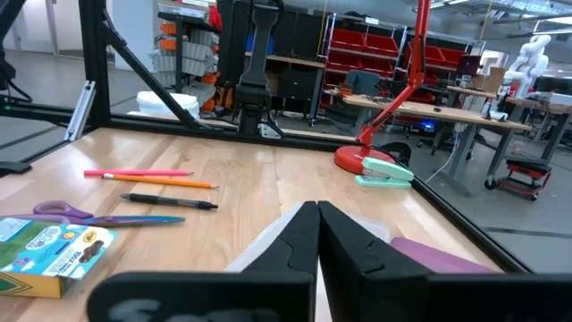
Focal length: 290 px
Query: Which is closer, the box at (50,250) or the pen at (134,197), to the gripper fingertips?
Result: the box
Query: Camera view: the scissors left or right of the gripper?
Result: left
Query: how far forward along the approach axis is the scissors relative to the finger tips
Result: roughly 0.226 m
